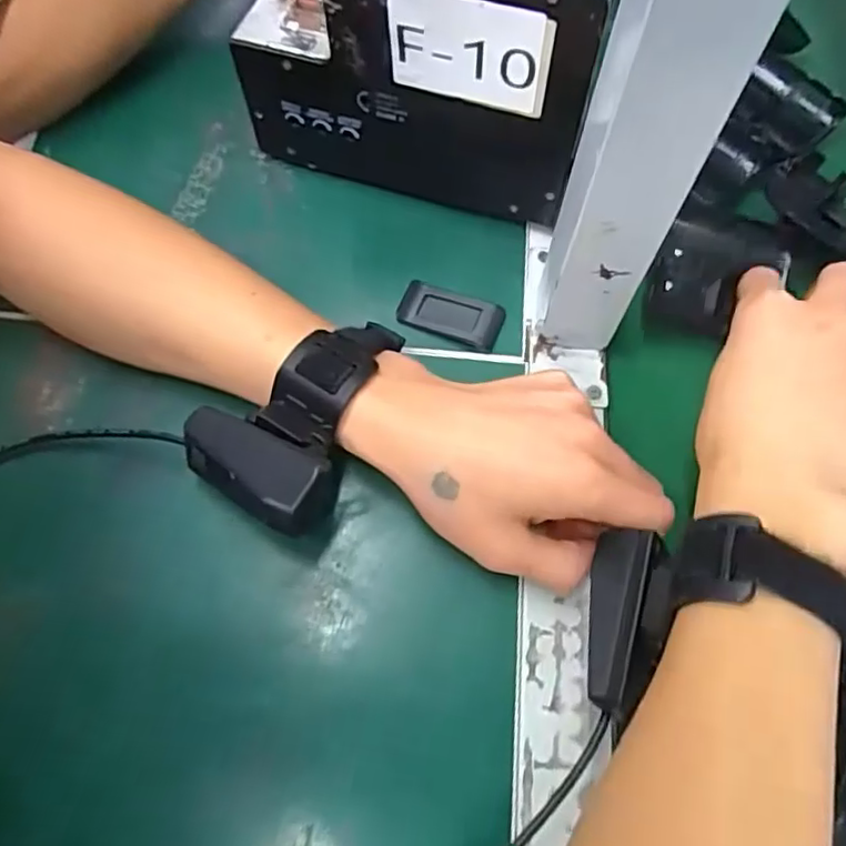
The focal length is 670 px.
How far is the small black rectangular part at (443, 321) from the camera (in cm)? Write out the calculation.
Opposite edges: (401, 299), (499, 334)
True size: about 5.7 cm
Size in the image = sqrt((499 - 401)^2 + (334 - 299)^2) = 104 px
Distance from the camera = focal length * true size / size in the image = 670 * 5.7 / 104 = 36.7 cm
